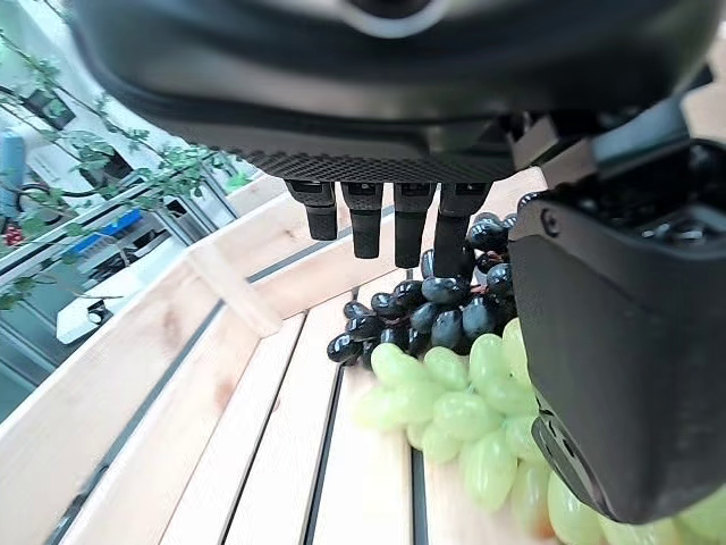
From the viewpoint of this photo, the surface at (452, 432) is 17.3 centimeters away.
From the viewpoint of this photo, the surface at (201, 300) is 37.9 centimeters away.
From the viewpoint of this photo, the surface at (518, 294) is 8.1 centimeters away.
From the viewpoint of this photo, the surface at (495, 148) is 6.8 centimeters away.
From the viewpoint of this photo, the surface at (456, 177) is 8.0 centimeters away.
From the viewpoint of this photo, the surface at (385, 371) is 20.5 centimeters away.
